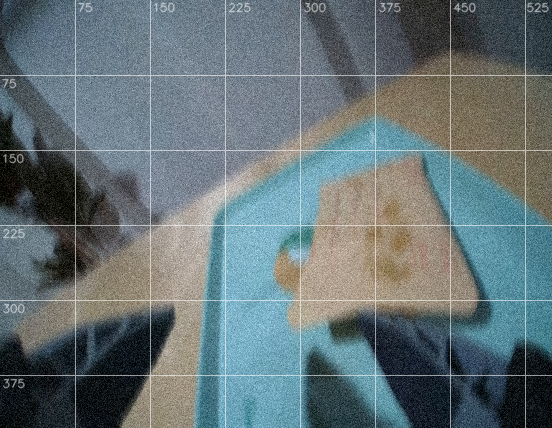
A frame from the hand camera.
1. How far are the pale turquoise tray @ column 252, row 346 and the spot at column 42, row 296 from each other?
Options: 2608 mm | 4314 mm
2608 mm
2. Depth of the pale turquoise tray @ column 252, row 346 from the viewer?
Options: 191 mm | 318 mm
191 mm
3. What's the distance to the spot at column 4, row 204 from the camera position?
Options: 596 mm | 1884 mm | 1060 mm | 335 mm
1060 mm
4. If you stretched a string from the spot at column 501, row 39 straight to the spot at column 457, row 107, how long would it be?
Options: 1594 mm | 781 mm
1594 mm
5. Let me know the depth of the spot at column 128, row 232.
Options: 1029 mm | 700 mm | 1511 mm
1511 mm
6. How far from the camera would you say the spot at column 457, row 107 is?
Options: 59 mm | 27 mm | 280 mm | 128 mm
280 mm
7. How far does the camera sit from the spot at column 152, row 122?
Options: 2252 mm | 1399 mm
1399 mm
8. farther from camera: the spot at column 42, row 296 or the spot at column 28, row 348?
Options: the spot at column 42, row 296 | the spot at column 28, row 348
the spot at column 42, row 296
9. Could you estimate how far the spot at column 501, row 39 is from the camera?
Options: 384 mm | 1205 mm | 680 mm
1205 mm
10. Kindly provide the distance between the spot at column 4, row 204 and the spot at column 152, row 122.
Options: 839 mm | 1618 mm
839 mm
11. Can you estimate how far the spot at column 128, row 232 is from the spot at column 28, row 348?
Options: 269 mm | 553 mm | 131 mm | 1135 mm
1135 mm
